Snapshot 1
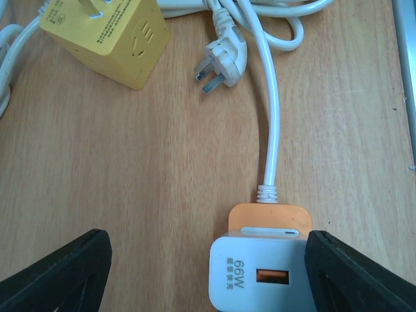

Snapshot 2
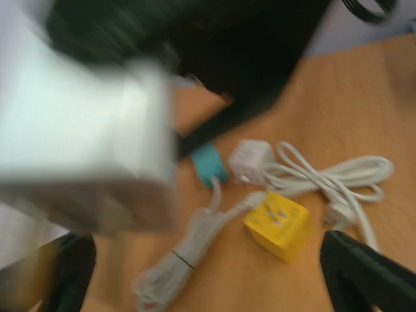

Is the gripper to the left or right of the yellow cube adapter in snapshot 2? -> left
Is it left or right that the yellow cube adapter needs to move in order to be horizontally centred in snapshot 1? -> right
